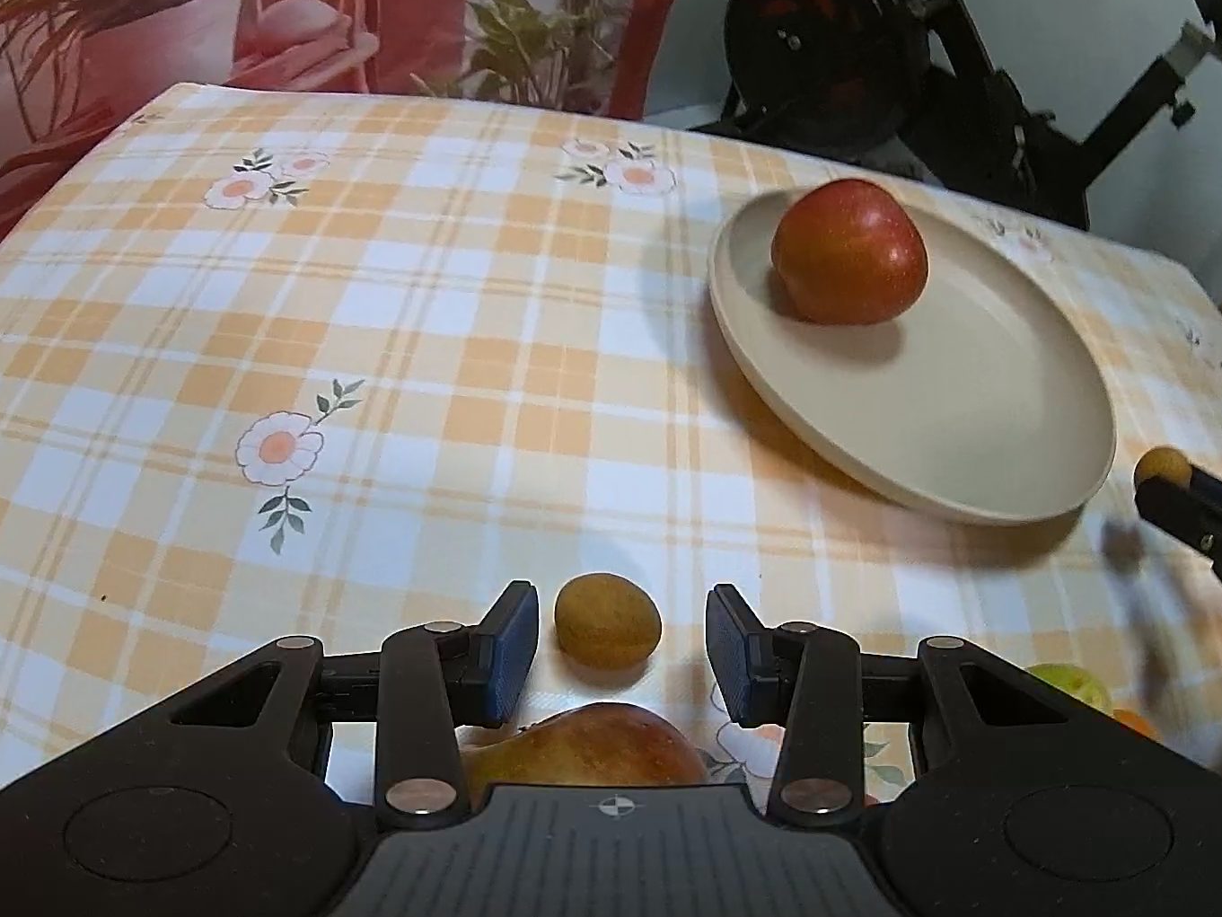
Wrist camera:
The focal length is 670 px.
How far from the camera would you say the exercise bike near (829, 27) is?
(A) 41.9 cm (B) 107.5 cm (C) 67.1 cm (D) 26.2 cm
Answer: (B) 107.5 cm
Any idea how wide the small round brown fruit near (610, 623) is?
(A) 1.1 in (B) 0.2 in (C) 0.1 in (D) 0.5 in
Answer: (A) 1.1 in
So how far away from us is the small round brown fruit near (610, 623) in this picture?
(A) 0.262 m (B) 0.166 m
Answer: (B) 0.166 m
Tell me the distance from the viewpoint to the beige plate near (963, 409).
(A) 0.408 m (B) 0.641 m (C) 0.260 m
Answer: (C) 0.260 m
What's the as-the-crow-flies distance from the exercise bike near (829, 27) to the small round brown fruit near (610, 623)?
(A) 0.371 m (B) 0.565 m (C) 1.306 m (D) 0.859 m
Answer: (C) 1.306 m
